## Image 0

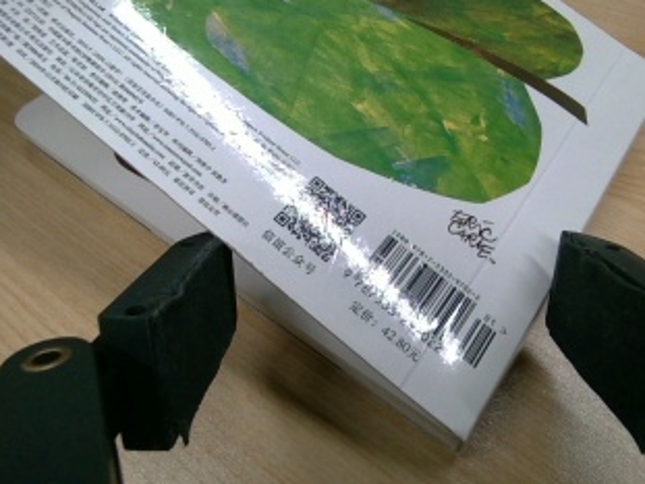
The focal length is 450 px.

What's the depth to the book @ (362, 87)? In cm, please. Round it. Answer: 10 cm
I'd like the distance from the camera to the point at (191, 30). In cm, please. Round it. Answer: 11 cm
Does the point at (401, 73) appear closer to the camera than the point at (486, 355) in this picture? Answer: No
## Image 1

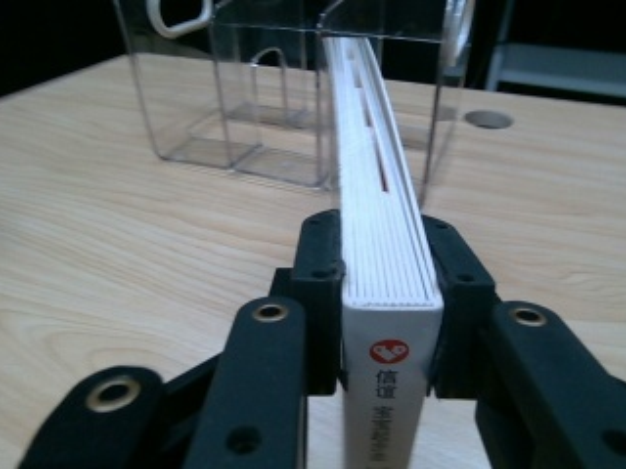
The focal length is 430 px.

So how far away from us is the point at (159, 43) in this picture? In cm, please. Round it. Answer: 36 cm
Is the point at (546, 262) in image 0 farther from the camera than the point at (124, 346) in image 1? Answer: No
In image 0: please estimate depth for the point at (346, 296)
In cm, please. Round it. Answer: 9 cm
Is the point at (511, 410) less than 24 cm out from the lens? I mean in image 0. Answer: Yes
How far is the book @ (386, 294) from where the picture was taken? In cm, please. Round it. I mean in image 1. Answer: 8 cm
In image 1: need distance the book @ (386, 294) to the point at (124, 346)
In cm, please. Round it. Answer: 19 cm
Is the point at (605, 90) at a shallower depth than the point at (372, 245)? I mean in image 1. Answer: No
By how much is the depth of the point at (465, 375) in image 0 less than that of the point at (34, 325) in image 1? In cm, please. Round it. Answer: 16 cm
